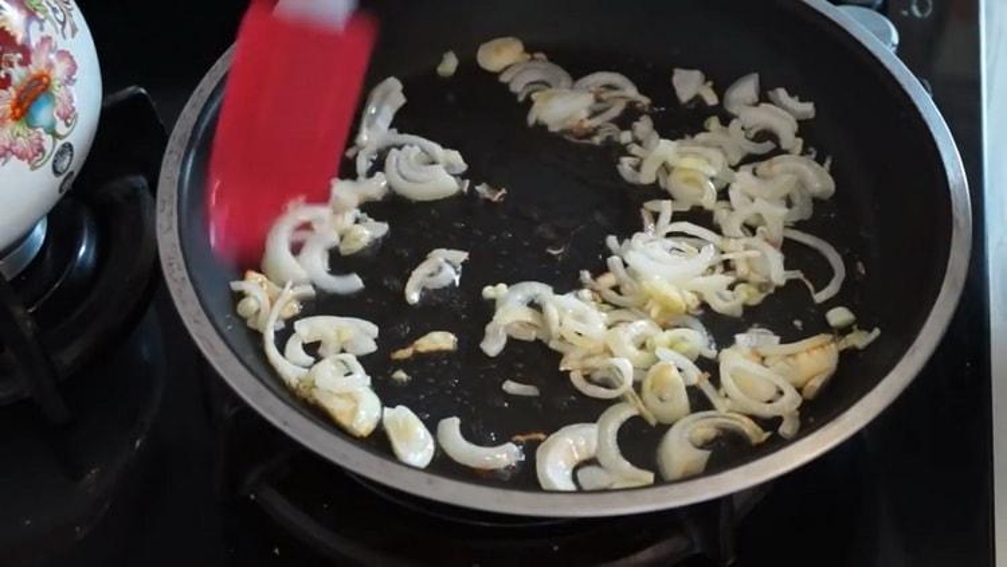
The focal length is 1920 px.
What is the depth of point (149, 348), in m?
0.684
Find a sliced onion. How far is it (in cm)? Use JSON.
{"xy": [697, 435], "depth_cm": 63.6}
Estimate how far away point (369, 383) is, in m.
0.653
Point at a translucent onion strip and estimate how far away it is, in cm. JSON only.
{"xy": [474, 450], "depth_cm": 63.2}
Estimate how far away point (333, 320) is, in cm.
66.9
